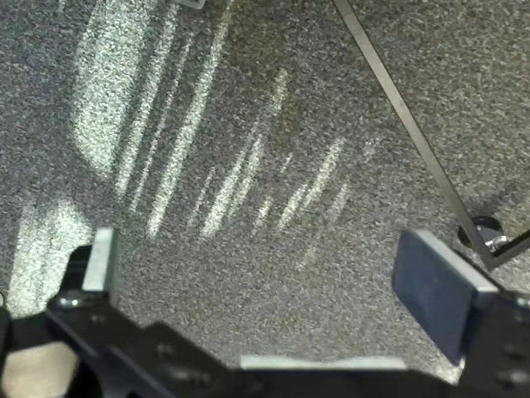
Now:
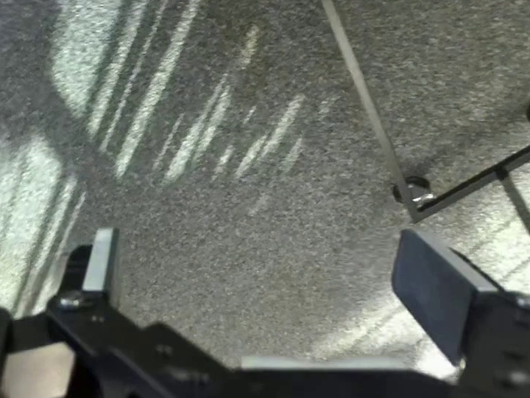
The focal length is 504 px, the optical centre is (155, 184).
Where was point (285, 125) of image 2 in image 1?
[327, 171]
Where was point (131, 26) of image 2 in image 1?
[151, 81]
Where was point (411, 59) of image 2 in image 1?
[461, 89]
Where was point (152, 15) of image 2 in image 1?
[172, 68]
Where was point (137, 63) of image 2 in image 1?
[161, 118]
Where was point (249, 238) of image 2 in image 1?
[298, 294]
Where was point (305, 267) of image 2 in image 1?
[366, 323]
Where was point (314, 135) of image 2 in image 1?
[361, 180]
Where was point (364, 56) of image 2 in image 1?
[408, 91]
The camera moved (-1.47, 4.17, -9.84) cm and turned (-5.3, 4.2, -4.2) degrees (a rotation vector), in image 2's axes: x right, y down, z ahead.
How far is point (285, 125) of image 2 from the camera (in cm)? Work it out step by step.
In image 1: (327, 171)
Lens distortion: small
With the camera's turn undone = (327, 171) rotated by (5.3, -4.2, 4.2) degrees = (290, 136)
Disparity in y = 136 - 125 = 11 px
Pixels from centre = 136 - 184 = -48 px
Depth = (focal length × move down - pixels from centre × move ahead) / disparity = (504 × 4.17 - (-48) × (-9.84)) / 11 = (2101.68 - 472.32) / 11 = 1629.36 / 11 = 148.1 cm
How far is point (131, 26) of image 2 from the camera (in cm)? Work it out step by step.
In image 1: (151, 81)
Lens distortion: small
With the camera's turn undone = (151, 81) rotated by (5.3, -4.2, 4.2) degrees = (123, 30)
Disparity in x = 123 - 131 = -8 px, too small to triangulate
Depth by eye ≈ 138.1 cm
